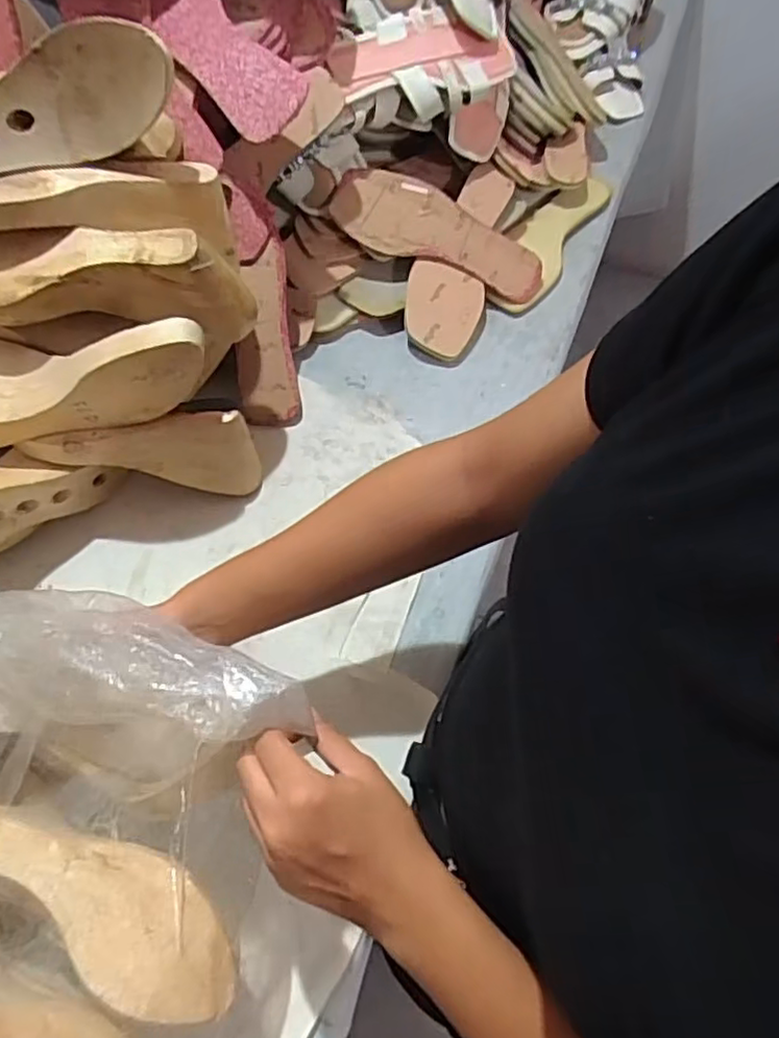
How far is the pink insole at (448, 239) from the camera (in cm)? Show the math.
Edge pixels: (331, 196), (541, 273)
Physical span ≈ 24.4 cm
Span in the image = sqrt((541 - 331)^2 + (273 - 196)^2) = 224 px
Focal length ≈ 680 px
Distance = focal length * physical span / span in the image = 680 * 24.4 / 224 = 74.1 cm
